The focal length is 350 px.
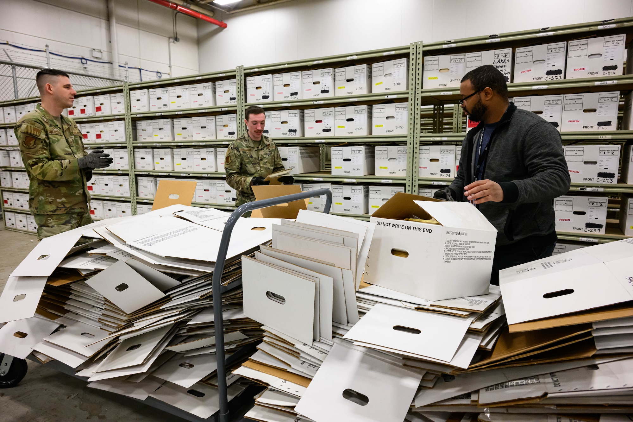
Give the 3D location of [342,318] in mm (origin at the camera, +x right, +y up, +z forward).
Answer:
(79, -325, 1039)

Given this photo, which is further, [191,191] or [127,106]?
[127,106]

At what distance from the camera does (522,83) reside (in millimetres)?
2607

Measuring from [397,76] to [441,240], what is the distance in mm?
2413

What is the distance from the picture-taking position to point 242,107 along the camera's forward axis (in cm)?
378

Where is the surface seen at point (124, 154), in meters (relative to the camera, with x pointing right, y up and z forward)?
(-2.69, 0.78, 4.83)

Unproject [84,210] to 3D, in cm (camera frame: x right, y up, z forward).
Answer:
(-184, 0, 274)

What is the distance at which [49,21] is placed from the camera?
6148 millimetres

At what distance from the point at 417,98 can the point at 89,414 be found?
3.04 m

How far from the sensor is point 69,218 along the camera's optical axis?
2.63m

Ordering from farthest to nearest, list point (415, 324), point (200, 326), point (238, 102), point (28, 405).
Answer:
point (238, 102) → point (28, 405) → point (200, 326) → point (415, 324)

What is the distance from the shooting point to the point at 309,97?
3408 mm

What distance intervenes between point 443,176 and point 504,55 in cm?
101

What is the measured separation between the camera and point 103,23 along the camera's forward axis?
6.88 meters

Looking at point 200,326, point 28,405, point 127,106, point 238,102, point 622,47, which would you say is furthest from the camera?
point 127,106

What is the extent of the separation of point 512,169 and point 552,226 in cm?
33

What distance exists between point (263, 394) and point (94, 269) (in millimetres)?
911

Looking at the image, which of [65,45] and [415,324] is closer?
[415,324]

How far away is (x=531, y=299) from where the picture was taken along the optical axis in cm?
81

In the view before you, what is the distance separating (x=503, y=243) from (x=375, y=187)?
1.65 metres

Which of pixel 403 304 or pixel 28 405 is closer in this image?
pixel 403 304

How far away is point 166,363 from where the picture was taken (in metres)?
1.36

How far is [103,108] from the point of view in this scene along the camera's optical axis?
4887 millimetres
